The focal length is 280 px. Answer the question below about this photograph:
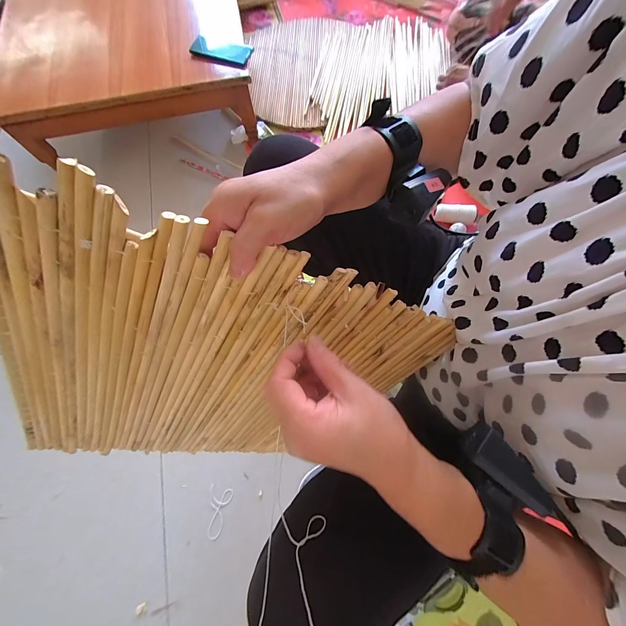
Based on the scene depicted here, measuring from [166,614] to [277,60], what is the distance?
1714mm

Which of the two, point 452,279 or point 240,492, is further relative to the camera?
point 240,492

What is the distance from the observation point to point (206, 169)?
0.926 meters

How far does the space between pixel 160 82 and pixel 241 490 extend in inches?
40.68

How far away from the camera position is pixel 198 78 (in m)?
0.728

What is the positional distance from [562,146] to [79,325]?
1.385ft

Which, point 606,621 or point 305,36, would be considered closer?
point 606,621

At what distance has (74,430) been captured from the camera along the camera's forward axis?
1.313ft

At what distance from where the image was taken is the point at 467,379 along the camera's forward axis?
0.303m

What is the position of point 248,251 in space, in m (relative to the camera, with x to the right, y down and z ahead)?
(-0.046, -0.044, 0.201)

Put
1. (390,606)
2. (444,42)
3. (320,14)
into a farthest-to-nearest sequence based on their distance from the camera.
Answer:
(320,14) > (444,42) > (390,606)

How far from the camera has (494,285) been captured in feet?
0.864

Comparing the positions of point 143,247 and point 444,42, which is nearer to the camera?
point 143,247

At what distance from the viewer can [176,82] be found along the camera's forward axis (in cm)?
72.6

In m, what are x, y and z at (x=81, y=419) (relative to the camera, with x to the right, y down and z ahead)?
(-0.314, 0.145, 0.383)

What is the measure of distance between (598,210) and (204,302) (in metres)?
0.291

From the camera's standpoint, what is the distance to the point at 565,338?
20.9cm

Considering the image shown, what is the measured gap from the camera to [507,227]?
0.802 ft

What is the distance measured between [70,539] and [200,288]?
2.708 feet

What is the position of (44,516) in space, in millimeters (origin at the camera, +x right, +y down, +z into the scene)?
(-635, 481, 668)

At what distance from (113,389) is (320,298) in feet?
0.894

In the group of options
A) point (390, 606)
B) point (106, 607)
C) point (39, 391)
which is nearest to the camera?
point (390, 606)

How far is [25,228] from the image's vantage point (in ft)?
0.602
